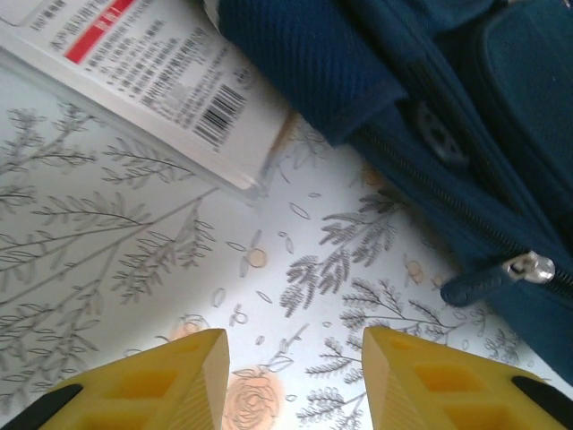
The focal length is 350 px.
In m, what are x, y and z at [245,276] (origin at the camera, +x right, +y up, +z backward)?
(-0.020, -0.028, -0.163)

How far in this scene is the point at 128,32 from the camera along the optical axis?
0.16 metres

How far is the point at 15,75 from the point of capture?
5.58 inches

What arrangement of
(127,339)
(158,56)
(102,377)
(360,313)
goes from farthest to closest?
(360,313)
(158,56)
(127,339)
(102,377)

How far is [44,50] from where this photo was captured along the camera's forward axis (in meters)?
0.14

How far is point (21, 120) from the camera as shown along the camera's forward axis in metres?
0.14

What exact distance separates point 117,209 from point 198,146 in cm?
4.5

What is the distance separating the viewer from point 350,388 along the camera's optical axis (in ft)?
0.56

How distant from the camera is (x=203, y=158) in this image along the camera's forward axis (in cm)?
16.3

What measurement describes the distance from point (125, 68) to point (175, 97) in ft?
0.08

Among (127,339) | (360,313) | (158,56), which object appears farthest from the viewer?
(360,313)

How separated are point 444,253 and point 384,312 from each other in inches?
2.47

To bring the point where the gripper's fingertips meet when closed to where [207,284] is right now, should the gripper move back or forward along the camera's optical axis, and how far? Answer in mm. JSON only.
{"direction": "forward", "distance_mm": 61}

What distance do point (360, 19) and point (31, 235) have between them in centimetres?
15.7

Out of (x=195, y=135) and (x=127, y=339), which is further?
(x=195, y=135)

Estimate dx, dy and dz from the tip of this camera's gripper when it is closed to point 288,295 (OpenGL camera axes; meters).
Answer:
(-0.002, -0.004, -0.076)

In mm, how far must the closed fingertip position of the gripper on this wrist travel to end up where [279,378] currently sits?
76

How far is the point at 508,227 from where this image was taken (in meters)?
0.14

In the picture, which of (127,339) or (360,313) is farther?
(360,313)

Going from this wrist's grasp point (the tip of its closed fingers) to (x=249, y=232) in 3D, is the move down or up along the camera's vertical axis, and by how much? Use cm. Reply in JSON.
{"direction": "up", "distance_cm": 2.6}

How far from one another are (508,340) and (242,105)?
0.733ft

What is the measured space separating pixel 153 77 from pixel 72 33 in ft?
0.12

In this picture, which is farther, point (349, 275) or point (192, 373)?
point (349, 275)

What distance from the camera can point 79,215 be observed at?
13.9cm

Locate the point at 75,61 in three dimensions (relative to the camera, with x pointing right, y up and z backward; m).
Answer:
(-0.091, 0.065, -0.146)

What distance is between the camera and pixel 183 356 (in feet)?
0.24

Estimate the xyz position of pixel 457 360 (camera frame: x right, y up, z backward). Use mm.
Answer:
(34, -30, -71)
